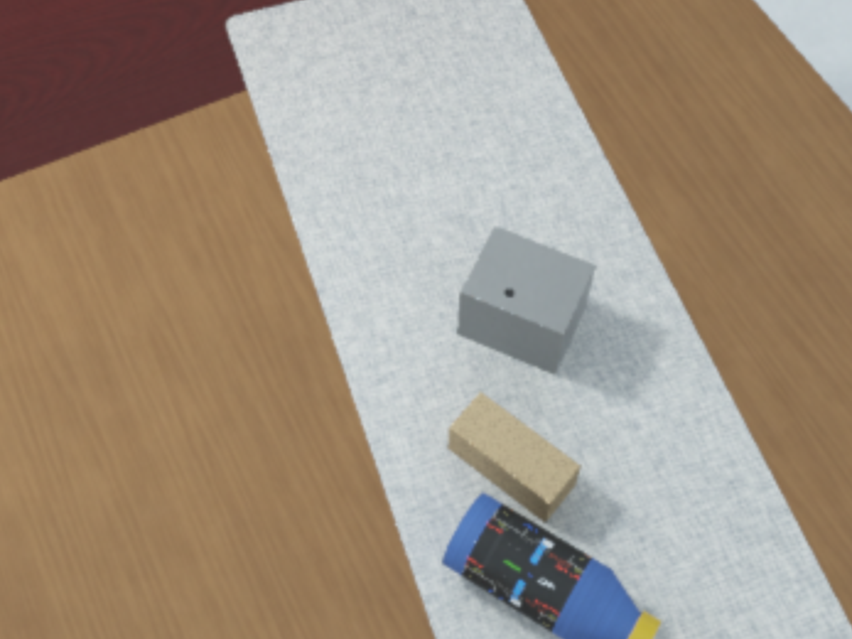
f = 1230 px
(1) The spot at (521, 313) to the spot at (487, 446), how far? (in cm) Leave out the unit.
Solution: 9
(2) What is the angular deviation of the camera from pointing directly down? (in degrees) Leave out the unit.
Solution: 29
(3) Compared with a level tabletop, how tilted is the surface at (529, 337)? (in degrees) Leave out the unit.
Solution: 90
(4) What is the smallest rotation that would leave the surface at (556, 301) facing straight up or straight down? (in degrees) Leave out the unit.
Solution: 0
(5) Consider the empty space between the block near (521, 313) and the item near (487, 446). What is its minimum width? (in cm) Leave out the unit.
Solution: 5
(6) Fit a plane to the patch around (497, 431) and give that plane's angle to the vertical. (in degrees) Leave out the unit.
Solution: 90
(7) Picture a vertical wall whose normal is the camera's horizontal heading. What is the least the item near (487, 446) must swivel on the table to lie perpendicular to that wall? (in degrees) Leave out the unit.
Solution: 52
